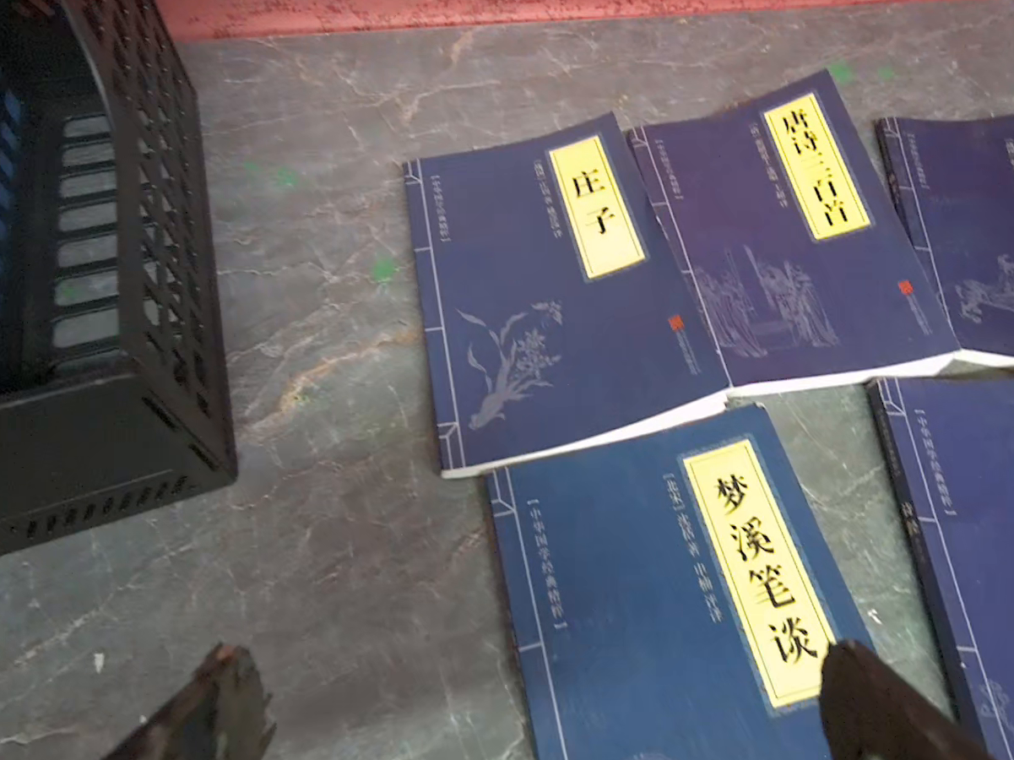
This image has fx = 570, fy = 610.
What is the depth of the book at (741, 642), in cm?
21.4
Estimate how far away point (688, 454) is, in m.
0.253
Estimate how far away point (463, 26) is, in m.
0.424
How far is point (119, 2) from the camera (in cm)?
25.2
